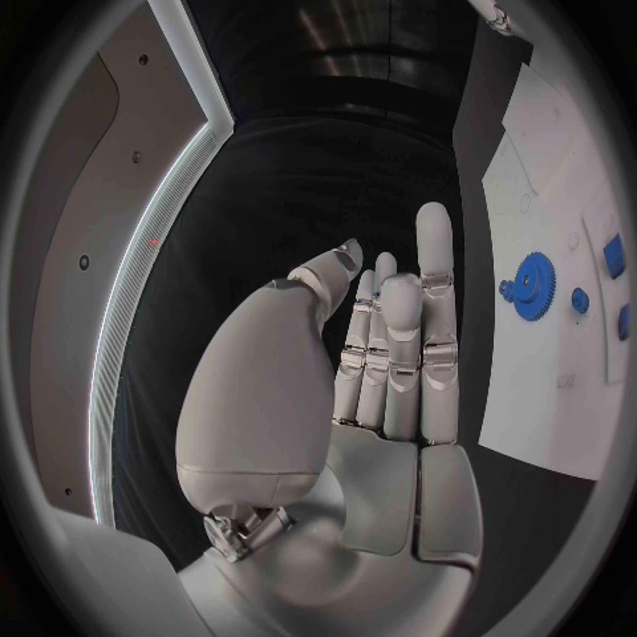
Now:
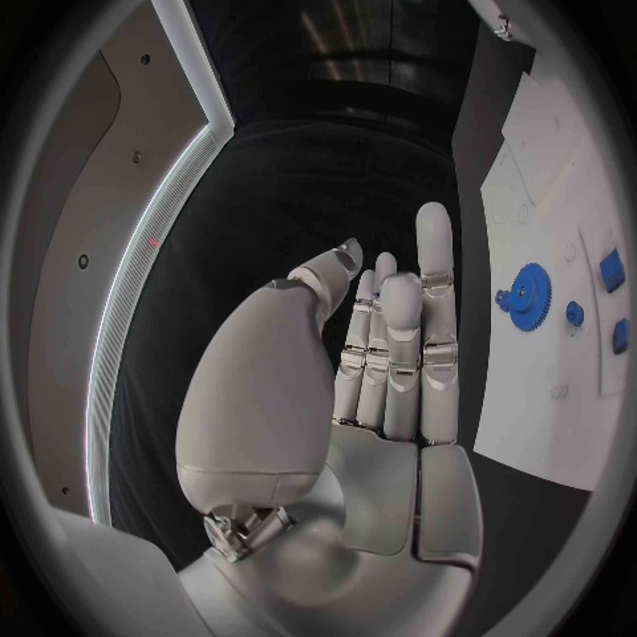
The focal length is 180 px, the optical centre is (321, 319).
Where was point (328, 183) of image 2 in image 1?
[328, 180]
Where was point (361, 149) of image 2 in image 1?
[361, 145]
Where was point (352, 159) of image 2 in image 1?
[352, 156]
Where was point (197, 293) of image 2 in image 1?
[198, 292]
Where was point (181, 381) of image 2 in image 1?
[182, 380]
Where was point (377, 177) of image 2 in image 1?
[378, 173]
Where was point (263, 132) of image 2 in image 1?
[262, 130]
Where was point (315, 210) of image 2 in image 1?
[315, 206]
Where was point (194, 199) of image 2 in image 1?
[194, 199]
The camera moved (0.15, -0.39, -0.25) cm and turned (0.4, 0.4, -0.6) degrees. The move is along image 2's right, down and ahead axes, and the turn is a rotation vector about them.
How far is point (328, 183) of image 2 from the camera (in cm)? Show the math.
Match in image 1: (328, 180)
Lens distortion: too large to triangulate
Estimated depth ~ 56.7 cm
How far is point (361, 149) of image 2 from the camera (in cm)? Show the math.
Match in image 1: (361, 145)
Lens distortion: too large to triangulate
Estimated depth ~ 57.3 cm
